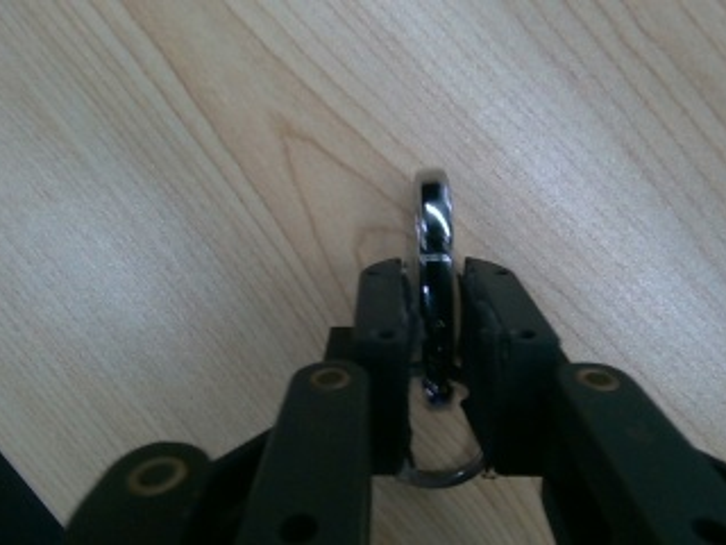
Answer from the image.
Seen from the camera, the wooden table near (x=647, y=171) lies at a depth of 0.106 m.
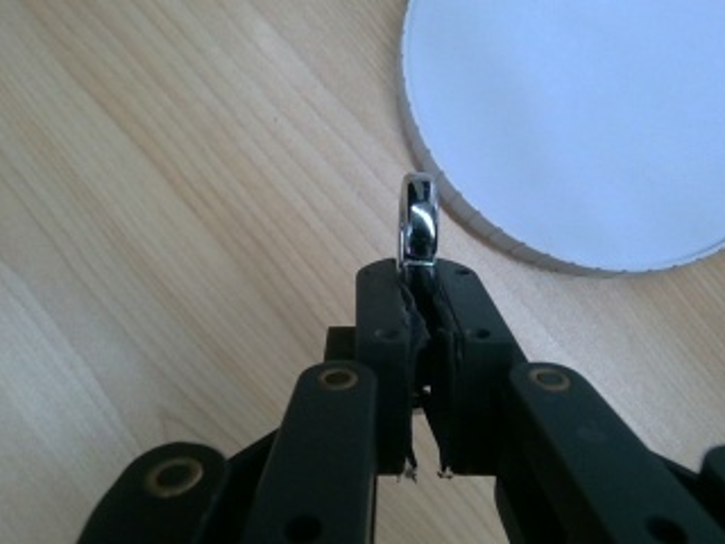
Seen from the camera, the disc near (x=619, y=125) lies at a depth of 0.192 m.
